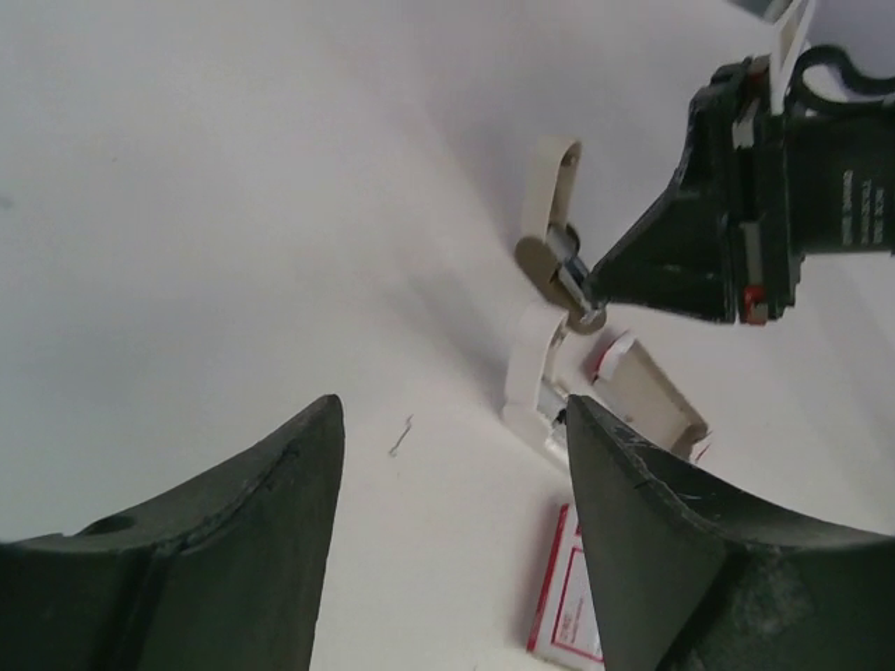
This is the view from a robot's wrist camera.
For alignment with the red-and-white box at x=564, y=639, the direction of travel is right.
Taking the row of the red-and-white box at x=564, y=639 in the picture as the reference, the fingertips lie above it.
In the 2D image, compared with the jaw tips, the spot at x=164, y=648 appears lower.
